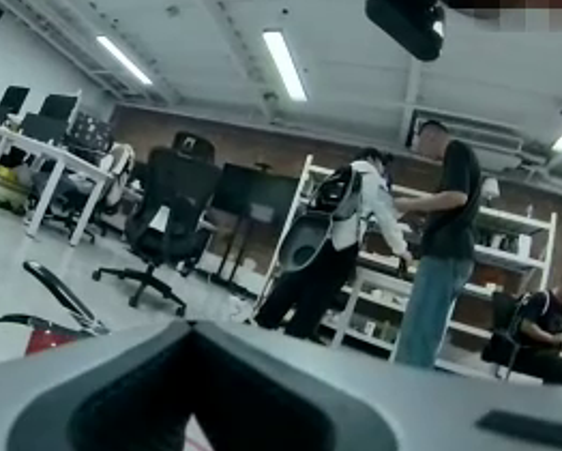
1. how far away is the spot at 76,205 from the camera in this shot
(A) 6.34 m (B) 2.86 m (C) 4.26 m (D) 9.44 m
B
2. How far away does the spot at 153,82 sit from the point where this was shot?
(A) 6.42 m (B) 2.10 m (C) 4.42 m (D) 3.05 m
C
3. What depth would a depth sensor at the camera report for the spot at 91,1?
(A) 1.72 m (B) 3.03 m
B
